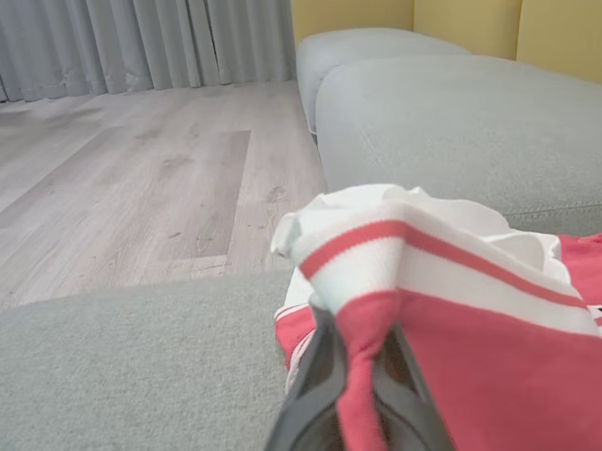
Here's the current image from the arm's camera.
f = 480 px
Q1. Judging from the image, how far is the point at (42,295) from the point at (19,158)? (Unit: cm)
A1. about 129 cm

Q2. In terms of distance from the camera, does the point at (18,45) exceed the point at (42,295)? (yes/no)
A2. yes

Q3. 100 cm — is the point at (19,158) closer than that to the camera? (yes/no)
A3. no

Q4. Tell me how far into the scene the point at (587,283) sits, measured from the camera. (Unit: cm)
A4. about 26 cm

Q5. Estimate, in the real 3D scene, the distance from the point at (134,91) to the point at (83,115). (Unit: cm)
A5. about 66 cm

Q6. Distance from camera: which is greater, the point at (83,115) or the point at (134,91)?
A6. the point at (134,91)

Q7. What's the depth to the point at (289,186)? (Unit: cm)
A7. about 155 cm

